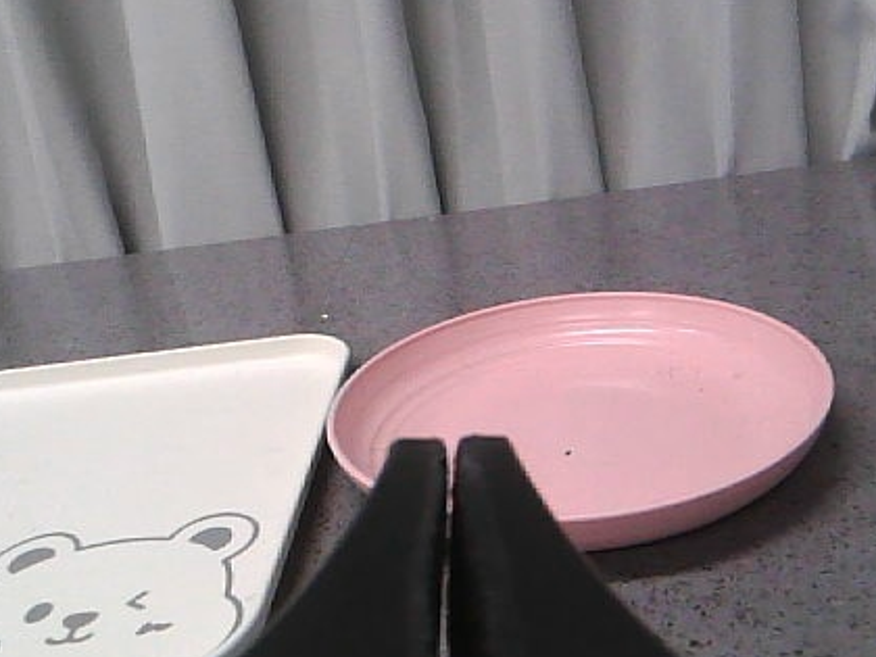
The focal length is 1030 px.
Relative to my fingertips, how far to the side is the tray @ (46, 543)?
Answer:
Left: 156 millimeters.
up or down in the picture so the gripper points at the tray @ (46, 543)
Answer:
Down.
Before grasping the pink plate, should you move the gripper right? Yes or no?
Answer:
Yes.
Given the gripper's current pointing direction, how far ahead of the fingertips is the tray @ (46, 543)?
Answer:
240 millimeters.
